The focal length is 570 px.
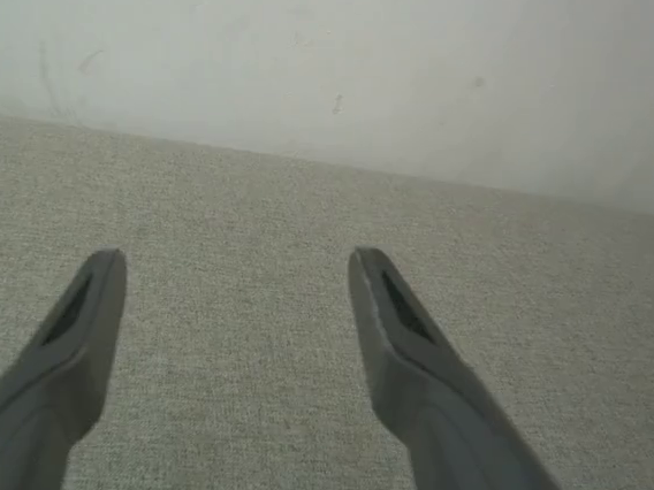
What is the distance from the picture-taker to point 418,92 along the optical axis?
0.537 meters

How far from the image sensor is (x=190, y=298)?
25.9 cm

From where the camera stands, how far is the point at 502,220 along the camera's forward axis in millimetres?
400

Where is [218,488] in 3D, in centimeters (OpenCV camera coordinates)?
(-3.7, 8.1, 19.8)

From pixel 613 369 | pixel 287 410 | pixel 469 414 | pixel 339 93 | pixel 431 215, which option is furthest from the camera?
pixel 339 93

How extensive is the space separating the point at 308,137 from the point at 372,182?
0.170 m

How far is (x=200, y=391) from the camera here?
0.733ft

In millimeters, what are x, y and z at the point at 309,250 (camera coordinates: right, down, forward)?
(-10, 3, 313)

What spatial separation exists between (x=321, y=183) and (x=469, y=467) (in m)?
0.317

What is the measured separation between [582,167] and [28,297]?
57.2cm

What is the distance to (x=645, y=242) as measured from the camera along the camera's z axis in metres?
0.434

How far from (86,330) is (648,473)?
0.258 meters

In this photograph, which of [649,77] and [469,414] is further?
[649,77]

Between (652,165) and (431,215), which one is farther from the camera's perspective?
(652,165)

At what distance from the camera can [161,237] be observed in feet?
0.945

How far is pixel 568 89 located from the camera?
0.562 metres

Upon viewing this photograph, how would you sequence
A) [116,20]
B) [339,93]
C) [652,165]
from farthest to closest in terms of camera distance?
1. [652,165]
2. [339,93]
3. [116,20]

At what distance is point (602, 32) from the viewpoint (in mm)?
528

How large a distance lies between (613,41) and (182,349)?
1.629ft

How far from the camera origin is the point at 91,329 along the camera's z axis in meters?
0.083

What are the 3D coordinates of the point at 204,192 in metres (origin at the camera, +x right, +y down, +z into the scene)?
(-0.073, -0.031, 0.335)

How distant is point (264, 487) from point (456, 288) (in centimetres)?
15.9

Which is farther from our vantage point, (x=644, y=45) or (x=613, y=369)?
(x=644, y=45)
